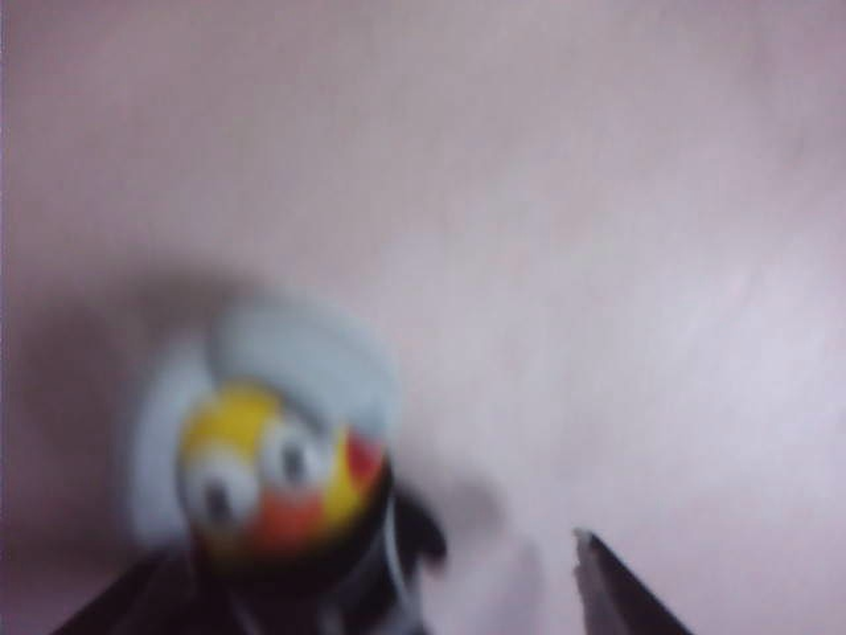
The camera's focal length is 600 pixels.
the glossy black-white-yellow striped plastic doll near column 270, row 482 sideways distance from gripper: Left: 0.013 metres.
